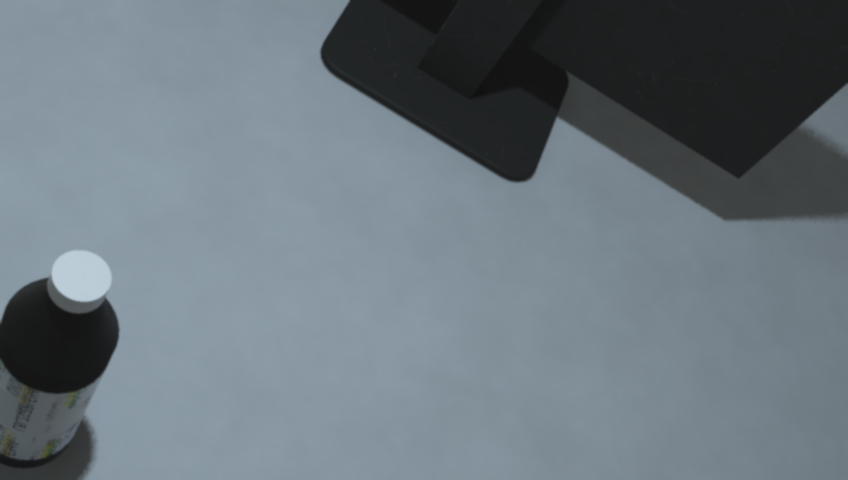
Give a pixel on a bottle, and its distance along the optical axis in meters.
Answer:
(53,357), 0.614 meters

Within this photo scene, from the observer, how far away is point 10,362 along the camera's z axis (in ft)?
2.052

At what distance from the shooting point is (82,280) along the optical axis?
59.3cm

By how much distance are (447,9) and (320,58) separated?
0.509 feet

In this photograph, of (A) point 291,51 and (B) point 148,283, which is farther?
(A) point 291,51

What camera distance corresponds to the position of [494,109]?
1.057m

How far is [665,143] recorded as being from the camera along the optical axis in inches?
45.27

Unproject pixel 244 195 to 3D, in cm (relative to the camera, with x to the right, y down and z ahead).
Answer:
(-14.0, -3.5, 90.4)

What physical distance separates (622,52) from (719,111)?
0.099 metres

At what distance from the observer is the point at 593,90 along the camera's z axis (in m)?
1.145

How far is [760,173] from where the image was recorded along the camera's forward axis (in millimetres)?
1189

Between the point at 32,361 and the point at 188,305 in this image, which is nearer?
the point at 32,361

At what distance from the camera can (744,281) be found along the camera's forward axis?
1.094m

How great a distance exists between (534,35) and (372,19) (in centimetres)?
15.0

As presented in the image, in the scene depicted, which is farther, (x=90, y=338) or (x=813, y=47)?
(x=813, y=47)

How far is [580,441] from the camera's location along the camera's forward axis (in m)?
0.918

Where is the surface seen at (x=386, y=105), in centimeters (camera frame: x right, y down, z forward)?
(-3.3, -11.7, 101.2)

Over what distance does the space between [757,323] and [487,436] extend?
1.081 ft
